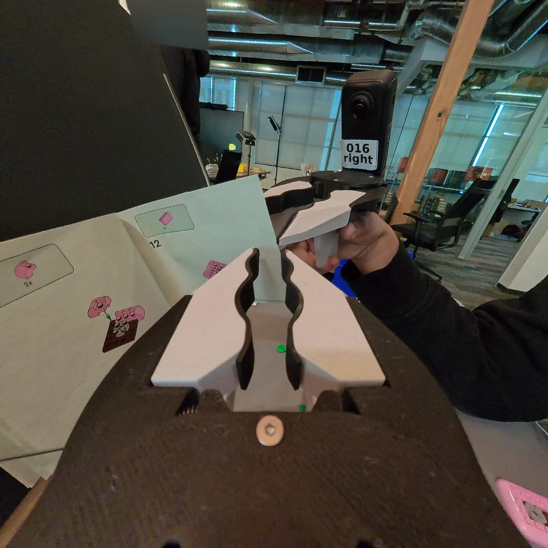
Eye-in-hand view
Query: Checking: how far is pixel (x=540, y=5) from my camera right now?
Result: Approx. 225.8cm
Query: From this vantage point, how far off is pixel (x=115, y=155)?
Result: Approx. 19.2cm
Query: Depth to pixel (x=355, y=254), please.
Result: Approx. 27.9cm
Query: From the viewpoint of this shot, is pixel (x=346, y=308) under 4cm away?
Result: No
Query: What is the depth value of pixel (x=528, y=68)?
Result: Approx. 291.6cm
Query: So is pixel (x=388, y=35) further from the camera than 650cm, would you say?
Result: No
